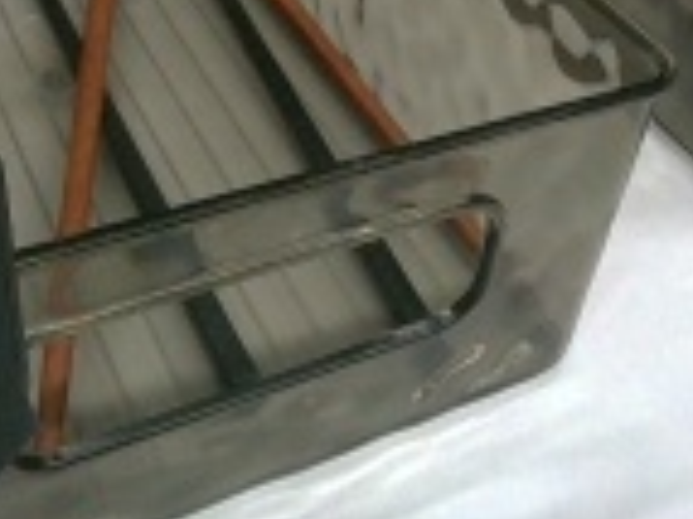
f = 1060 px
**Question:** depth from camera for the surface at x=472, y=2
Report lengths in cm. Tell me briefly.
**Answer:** It's 22.6 cm away.

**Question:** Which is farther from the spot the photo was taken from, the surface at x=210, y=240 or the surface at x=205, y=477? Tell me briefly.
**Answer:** The surface at x=205, y=477 lies farther out.

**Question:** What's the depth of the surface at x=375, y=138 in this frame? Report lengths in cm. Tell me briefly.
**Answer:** Estimated at 26.8 cm.

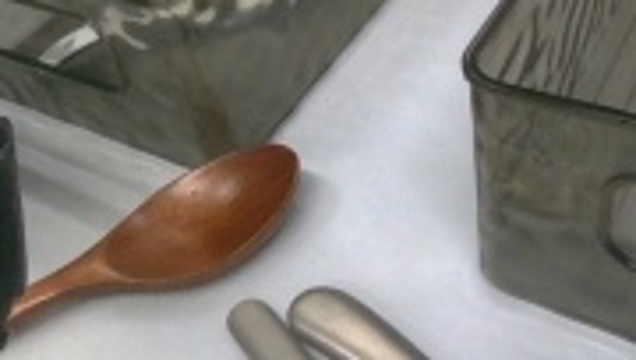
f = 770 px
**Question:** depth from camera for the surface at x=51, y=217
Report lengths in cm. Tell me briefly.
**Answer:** It's 26.8 cm away.

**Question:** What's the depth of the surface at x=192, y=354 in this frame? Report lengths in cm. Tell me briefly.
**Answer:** Estimated at 22.2 cm.

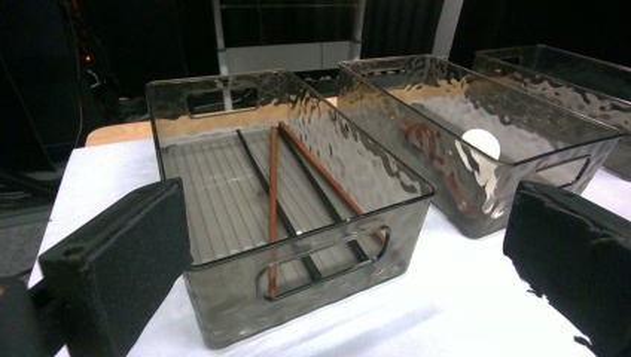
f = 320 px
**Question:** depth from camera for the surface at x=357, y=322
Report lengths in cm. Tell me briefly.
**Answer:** It's 20.9 cm away.

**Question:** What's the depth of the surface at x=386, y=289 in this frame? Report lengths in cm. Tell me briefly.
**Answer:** Estimated at 23.0 cm.

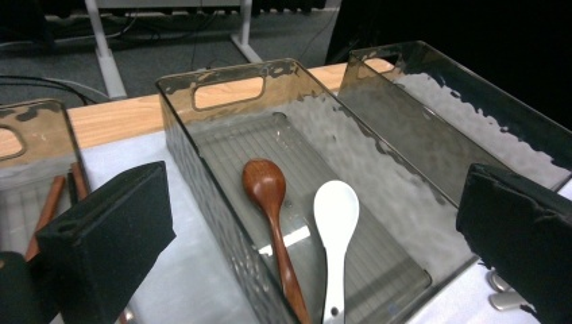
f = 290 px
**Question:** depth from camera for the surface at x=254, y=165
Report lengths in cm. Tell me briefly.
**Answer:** It's 28.6 cm away.

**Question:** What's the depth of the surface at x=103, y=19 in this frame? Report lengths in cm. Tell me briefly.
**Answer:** Estimated at 168.4 cm.

